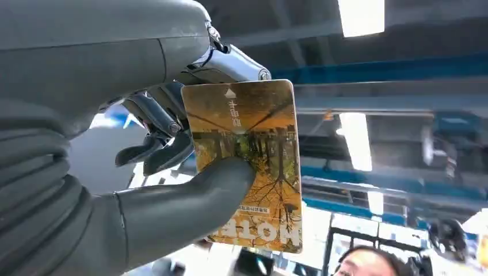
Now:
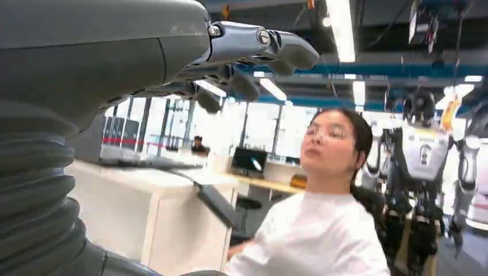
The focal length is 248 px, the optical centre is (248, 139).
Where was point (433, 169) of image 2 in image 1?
out of view
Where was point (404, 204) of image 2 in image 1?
out of view
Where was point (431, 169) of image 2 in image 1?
out of view
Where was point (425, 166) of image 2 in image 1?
out of view
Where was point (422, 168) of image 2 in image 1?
out of view
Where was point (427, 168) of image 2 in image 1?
out of view
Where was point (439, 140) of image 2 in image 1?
out of view
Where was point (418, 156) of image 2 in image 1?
out of view
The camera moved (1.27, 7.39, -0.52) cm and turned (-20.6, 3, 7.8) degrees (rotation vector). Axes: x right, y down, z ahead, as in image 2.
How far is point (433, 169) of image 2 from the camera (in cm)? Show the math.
Match in image 1: out of view, so can't triangulate
Depth by eye ≈ 151.9 cm
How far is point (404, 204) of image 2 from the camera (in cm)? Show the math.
Match in image 1: out of view, so can't triangulate
Depth by eye ≈ 164.1 cm
